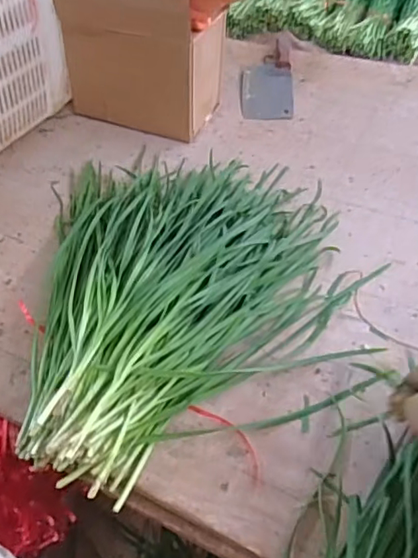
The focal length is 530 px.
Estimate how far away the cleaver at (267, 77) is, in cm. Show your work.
Opposite edges: (277, 38), (277, 120)
True span ≈ 14.9 cm
Span in pixels = 120 - 38 = 82 px
Distance = focal length · true span / span in pixels = 530 · 14.9 / 82 = 96.3 cm
